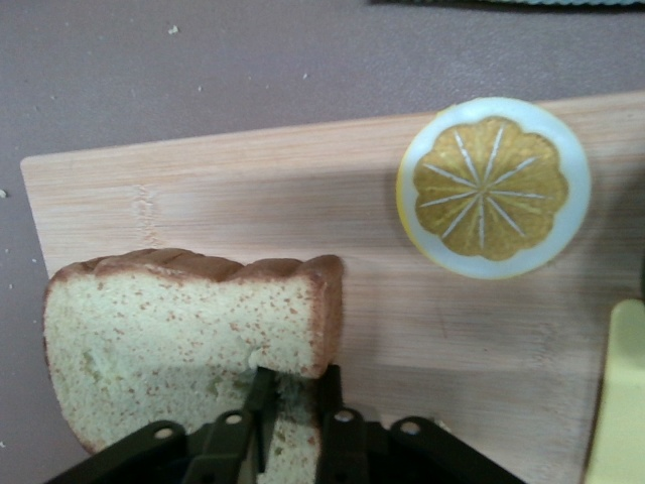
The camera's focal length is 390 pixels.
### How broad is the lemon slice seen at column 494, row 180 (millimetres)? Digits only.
58

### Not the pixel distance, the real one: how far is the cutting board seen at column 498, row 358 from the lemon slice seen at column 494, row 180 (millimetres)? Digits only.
64

